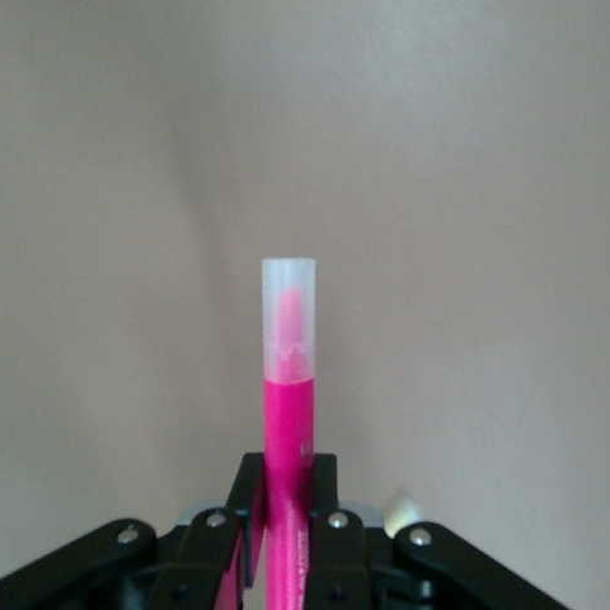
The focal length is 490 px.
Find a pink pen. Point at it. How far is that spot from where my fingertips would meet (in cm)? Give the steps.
Where the fingertips would meet: at (292, 486), depth ≈ 16.4 cm
Pink pen: at (289, 407), depth ≈ 14.1 cm
Forward = object depth − fingertip depth = 14.1 − 16.4 = -2.3 cm
Right of the fingertips ≈ 0.1 cm
Down from the fingertips ≈ -3.1 cm
Total distance = √(forward² + right² + down²) = √((-2.3)² + 0.1² + (-3.1)²) = 3.9 cm
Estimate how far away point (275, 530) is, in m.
0.147
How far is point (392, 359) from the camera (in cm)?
32.4
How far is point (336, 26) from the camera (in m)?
0.275
